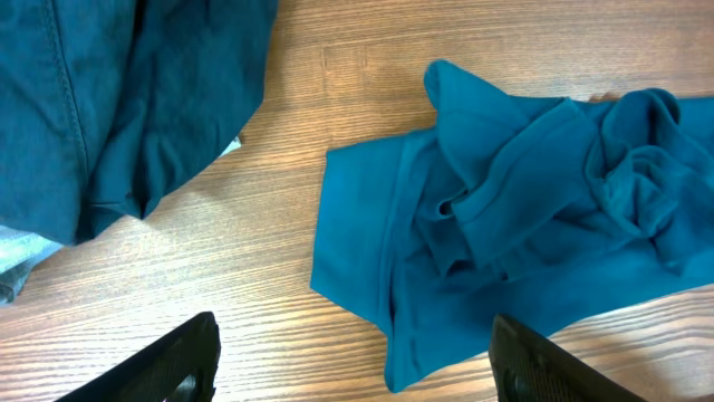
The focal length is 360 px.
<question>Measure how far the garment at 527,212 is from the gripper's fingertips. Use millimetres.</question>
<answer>Close to 295 mm.</answer>
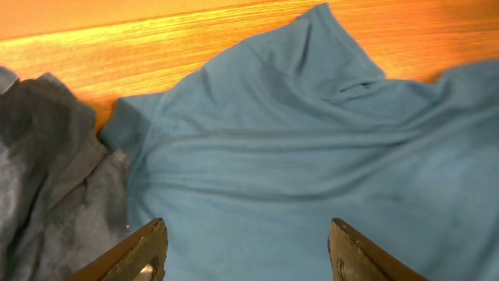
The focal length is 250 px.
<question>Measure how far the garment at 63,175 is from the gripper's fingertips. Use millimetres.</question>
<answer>Close to 243 mm.</answer>
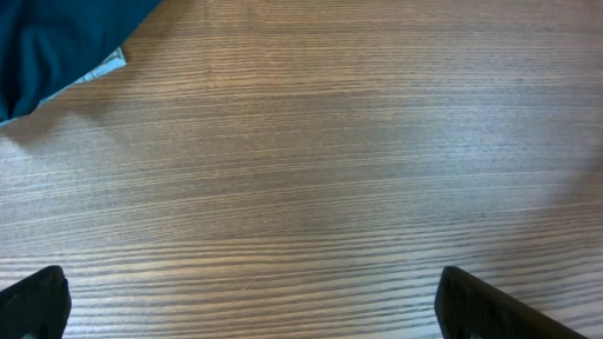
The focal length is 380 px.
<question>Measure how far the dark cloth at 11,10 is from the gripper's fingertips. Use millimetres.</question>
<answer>Close to 209 mm.</answer>
